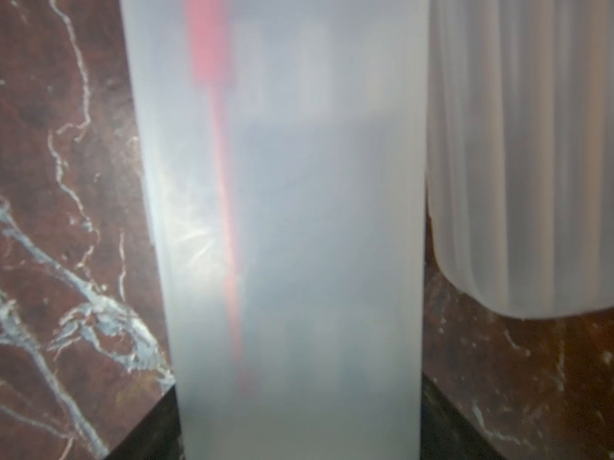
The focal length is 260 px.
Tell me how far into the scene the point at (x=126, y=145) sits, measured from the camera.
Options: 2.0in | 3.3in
3.3in
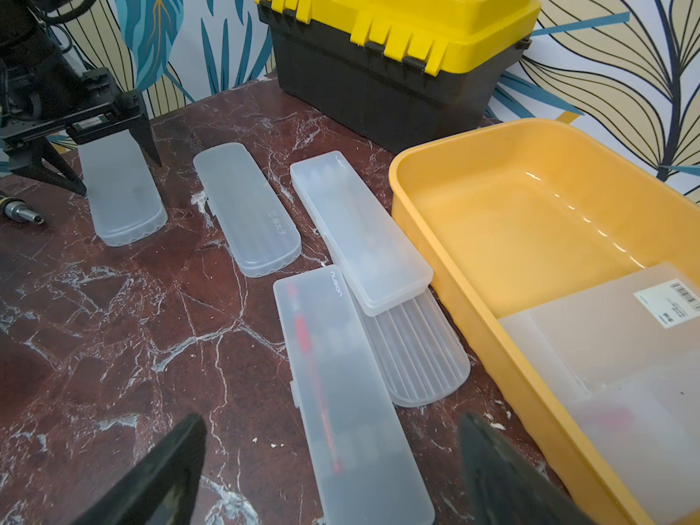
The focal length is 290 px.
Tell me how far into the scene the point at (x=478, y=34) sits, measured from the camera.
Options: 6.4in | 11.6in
11.6in
